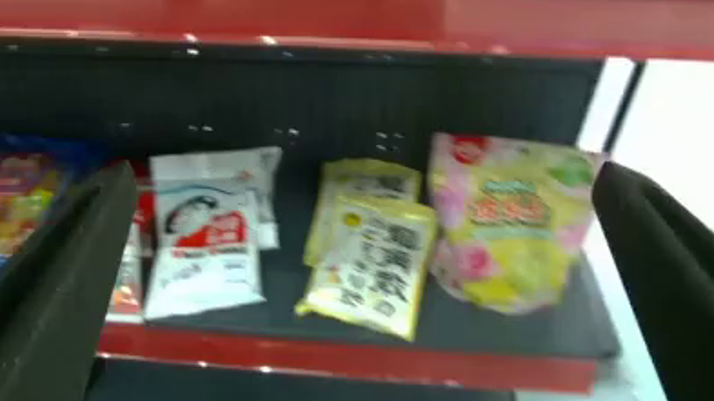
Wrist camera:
How far back from the lens is the spot at (373,347)? A rough figure will do. Answer: 67 cm
quick check: the spot at (551,327) or the spot at (262,378) closer to cam? Answer: The spot at (551,327)
I want to know how far the spot at (337,147) is from the camera. A rough figure will do. Answer: 86 cm
what depth is the spot at (418,291) at
A rough figure will do. Answer: 71 cm
In three-dimensional space, how far apart are the spot at (551,327) and the spot at (37,49)? A rough figure will do. Answer: 74 cm
Please estimate how far the spot at (373,347) lies from the spot at (575,334). A rough figure will do. Answer: 23 cm
What is the Euclidean distance between the spot at (418,291) and the spot at (262,378)? A rough figure will do. Answer: 51 cm
Checking: how far is the spot at (37,49) from my camera right now? A rough figure will do. Answer: 77 cm
